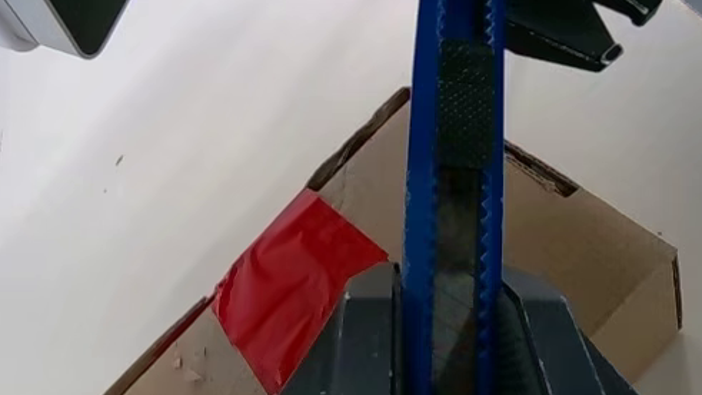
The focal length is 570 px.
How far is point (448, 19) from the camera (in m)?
0.098
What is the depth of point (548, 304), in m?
0.076
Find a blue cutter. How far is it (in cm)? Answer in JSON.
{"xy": [452, 202], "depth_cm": 8.6}
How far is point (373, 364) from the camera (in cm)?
6.7
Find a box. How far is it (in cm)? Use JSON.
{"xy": [578, 244], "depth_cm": 13.9}
